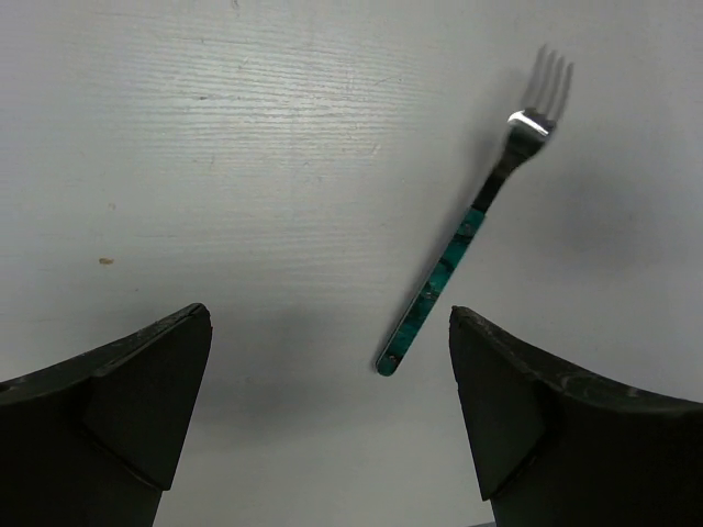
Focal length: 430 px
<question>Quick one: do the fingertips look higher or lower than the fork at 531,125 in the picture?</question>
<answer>The fingertips are lower in the picture.</answer>
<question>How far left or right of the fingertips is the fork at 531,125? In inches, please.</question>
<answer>About 4.3 inches to the right, I think.</answer>
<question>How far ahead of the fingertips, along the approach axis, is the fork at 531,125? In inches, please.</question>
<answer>5.2 inches.</answer>
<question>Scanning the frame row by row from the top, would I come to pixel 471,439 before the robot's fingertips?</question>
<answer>No.</answer>
